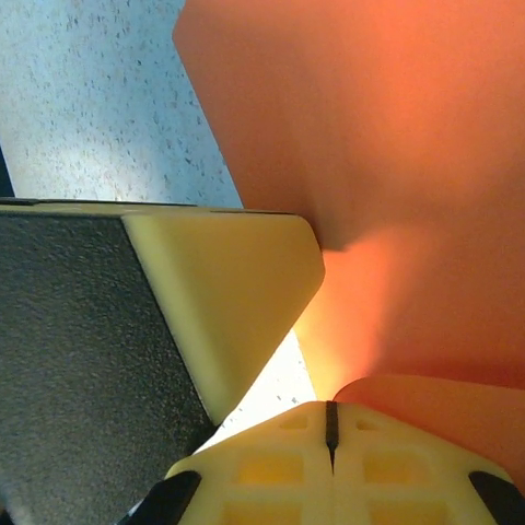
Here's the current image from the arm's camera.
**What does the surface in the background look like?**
A pale, speckled floor-like surface

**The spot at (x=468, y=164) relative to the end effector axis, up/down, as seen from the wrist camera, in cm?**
up 5.6

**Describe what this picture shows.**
A close-up view shows yellow gripper fingers at the bottom edge, a large orange sheet-like thing on the right, and a block-like object with a textured black face and a yellow side on the left, above a pale speckled surface.

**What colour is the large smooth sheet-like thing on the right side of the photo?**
It is orange.

